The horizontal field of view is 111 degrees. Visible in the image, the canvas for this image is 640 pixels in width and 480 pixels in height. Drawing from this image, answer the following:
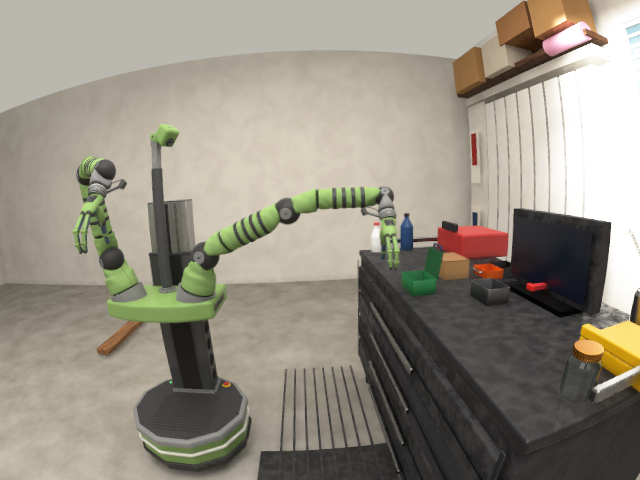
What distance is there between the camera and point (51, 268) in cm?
441.2

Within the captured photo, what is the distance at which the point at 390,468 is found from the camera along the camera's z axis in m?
1.306

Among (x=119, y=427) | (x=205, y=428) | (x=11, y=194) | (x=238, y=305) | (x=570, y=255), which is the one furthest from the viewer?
(x=11, y=194)

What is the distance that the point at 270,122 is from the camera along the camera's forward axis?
430.1 cm

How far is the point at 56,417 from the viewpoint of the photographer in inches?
57.68

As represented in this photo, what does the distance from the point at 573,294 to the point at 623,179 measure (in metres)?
2.001

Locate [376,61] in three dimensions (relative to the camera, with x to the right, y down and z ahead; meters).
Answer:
(0.810, -2.558, 4.232)

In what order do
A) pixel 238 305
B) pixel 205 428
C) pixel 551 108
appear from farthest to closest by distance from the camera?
pixel 238 305 → pixel 551 108 → pixel 205 428

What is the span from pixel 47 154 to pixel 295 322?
16.250ft

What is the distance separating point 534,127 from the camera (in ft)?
8.838

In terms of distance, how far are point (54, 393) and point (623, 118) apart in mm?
4867

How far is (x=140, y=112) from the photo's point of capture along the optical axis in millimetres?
4143

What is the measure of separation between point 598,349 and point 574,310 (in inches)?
19.57

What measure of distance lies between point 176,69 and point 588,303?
16.931 ft

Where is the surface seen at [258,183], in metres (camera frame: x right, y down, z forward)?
(-0.839, -0.771, 4.427)

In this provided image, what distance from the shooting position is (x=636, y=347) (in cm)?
51.0

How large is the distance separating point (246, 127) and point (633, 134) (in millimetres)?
4396

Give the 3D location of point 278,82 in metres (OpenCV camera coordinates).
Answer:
(-0.575, -2.181, 4.213)

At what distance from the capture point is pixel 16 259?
170.59 inches

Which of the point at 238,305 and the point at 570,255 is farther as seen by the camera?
the point at 238,305

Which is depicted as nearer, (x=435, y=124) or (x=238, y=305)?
(x=238, y=305)

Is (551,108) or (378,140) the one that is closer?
(551,108)

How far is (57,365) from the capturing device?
2.085 m
